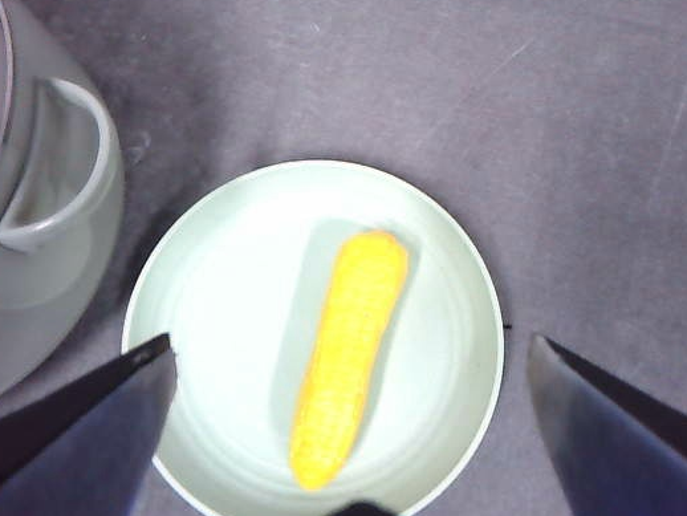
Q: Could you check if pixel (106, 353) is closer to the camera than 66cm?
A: yes
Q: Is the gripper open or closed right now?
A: It's open, with the two fingers spread wide apart.
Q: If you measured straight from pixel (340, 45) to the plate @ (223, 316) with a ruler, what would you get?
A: 19.3cm
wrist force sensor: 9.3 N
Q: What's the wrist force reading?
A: 9.3 N
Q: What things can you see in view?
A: A yellow ear of corn, a pale round dish, part of a grey container with a handle, and the gripper's fingers.
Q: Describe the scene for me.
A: A yellow toy-like ear of corn lies in a pale, round, shallow dish on a dark grey surface. Part of a light grey container with a handle shows at the left edge. Dark gripper fingers come in from the lower left and lower right.
